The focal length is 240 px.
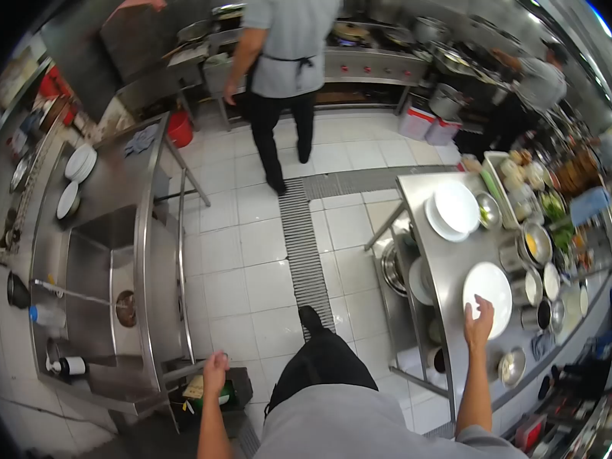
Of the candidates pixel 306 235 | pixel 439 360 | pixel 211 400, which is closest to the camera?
pixel 211 400

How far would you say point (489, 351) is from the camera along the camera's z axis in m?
0.545

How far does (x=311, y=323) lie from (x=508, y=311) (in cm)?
108.1

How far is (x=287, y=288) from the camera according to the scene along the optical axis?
55.10 inches

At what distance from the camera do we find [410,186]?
0.758m

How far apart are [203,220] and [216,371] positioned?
124.9 cm

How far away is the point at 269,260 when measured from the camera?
1.451 metres

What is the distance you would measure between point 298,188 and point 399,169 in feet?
2.733

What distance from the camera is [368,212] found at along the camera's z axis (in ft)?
5.250

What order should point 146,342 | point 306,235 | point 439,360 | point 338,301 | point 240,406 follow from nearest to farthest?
point 146,342 → point 439,360 → point 240,406 → point 338,301 → point 306,235

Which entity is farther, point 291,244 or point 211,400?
point 291,244

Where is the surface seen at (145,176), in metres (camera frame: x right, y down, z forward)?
(-0.619, -0.213, 0.738)

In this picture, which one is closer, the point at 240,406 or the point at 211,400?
the point at 211,400

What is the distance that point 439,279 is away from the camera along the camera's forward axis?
64.4cm

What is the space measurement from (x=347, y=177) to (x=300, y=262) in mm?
712

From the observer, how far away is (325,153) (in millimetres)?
1729

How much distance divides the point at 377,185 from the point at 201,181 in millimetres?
1359

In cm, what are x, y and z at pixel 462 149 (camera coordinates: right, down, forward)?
(157.1, -85.2, 191.8)

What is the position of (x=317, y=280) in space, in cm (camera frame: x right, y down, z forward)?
(6.9, 31.7, 144.3)

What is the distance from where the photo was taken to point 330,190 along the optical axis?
165.9cm

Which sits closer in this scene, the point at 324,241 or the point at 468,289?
the point at 468,289

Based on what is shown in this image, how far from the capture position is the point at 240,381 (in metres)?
1.054

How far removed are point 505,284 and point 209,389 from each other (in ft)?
3.118
